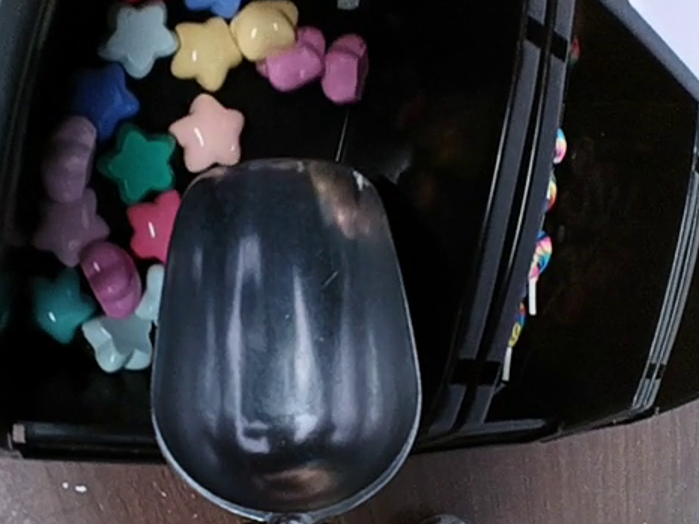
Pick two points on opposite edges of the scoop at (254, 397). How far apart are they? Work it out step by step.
True size ≈ 5.8 cm
Edges: (152, 397), (420, 397)
Size in pixels = 420 − 152 = 268 px
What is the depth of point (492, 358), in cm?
12.2
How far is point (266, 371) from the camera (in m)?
0.095
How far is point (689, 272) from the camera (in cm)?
17.0
